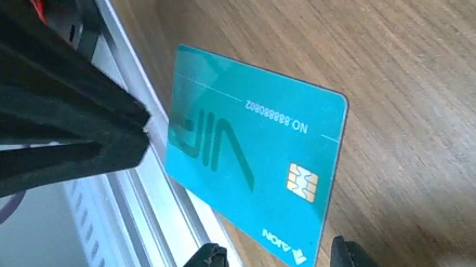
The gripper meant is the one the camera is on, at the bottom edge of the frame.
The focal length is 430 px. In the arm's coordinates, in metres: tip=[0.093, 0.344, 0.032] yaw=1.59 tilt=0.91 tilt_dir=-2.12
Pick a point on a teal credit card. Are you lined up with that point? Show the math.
Teal credit card: pixel (256, 134)
Spot straight below the gripper: (343, 244)
Gap right in the image ≈ -0.033 m
Gap up in the image ≈ 0.028 m
Image right, in the arm's axes = (cos(yaw), sin(yaw)) = (cos(1.59), sin(1.59)) = (-0.019, 1.000)
Image up, in the arm's axes = (-sin(yaw), cos(yaw)) = (-1.000, -0.019)
Move = gap right × image right + gap up × image up = -0.033 × (-0.019, 1.000) + 0.028 × (-1.000, -0.019) = (-0.027, -0.034) m
Target = tip + move = (0.093, 0.344) + (-0.027, -0.034) = (0.066, 0.310) m
Length of the move = √((-0.027)² + (-0.034)²) = 0.043 m
Lined up (within 0.02 m)? 0.043 ≥ 0.02, so no
